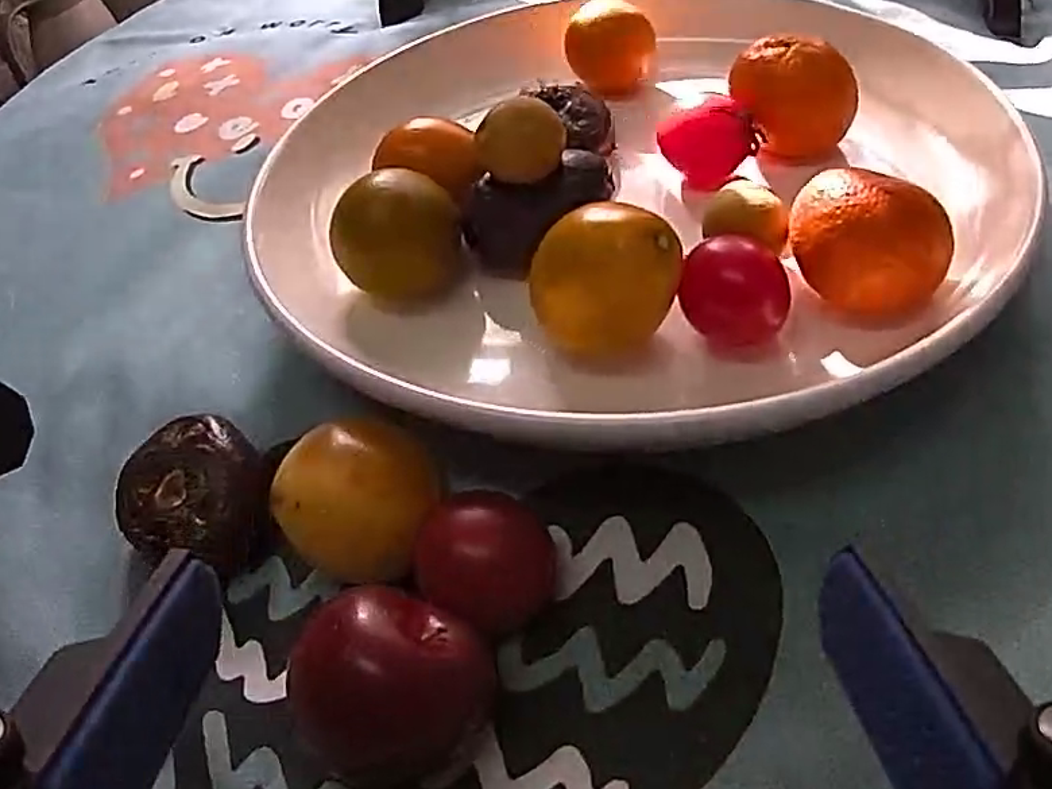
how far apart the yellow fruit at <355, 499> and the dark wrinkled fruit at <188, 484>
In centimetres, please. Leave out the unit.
5.1
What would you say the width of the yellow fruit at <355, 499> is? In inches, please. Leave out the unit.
1.3
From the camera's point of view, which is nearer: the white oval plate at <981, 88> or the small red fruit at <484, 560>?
small red fruit
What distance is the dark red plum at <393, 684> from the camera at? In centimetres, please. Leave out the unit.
13.7
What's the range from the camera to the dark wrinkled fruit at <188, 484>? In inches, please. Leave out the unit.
7.5
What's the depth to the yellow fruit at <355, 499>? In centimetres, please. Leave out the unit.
17.2
